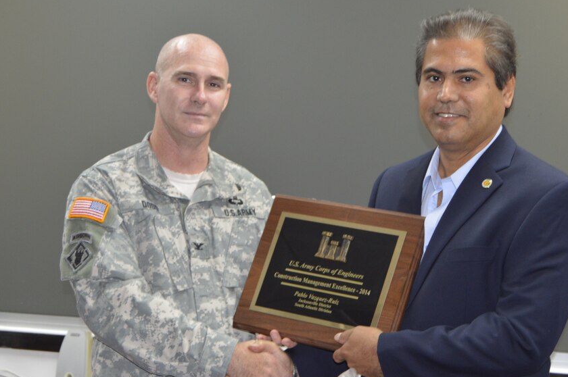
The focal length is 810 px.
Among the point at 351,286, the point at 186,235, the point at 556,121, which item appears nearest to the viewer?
the point at 351,286

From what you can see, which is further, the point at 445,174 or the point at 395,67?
the point at 395,67

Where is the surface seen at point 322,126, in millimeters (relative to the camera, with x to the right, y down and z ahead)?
(166, -268, 3526)

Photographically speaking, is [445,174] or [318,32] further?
[318,32]

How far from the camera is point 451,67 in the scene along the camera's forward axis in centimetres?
192

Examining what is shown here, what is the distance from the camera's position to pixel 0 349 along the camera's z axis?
3788mm

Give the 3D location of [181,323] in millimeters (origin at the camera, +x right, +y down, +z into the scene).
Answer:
(-285, 377, 2253)

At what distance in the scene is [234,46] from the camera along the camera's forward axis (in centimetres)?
361

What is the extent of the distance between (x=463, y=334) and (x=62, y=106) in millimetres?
2572

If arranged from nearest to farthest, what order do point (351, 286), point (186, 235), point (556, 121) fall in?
point (351, 286) → point (186, 235) → point (556, 121)

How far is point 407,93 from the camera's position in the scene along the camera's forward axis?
136 inches

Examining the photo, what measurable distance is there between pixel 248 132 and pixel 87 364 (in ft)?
4.00

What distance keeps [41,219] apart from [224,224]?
1658 millimetres

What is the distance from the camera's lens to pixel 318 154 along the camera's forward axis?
11.6 feet

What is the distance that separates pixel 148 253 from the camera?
2350 mm

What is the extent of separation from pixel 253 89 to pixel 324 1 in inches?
19.2

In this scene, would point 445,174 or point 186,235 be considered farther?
point 186,235

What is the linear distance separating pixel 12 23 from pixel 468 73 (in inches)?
102

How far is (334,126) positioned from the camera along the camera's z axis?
3.51 metres

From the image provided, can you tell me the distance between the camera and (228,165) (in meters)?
2.60

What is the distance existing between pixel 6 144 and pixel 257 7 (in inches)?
53.0

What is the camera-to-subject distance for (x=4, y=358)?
12.4 feet

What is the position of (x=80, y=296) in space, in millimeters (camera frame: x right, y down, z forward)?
(-579, 306, 2304)
